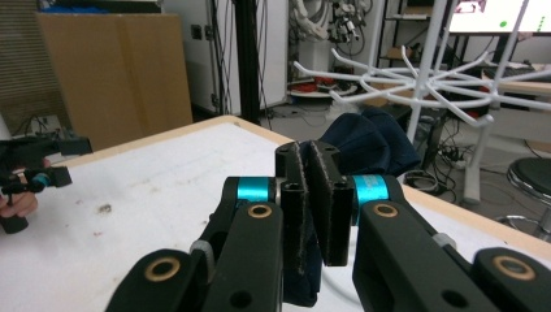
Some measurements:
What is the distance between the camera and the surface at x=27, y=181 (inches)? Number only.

12.1

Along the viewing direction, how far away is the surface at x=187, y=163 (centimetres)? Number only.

54.4

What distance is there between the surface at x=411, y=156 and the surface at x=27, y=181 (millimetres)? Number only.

379

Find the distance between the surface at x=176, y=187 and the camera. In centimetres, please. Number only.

46.7

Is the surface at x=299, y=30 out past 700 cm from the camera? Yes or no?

No

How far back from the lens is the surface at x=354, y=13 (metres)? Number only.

3.027

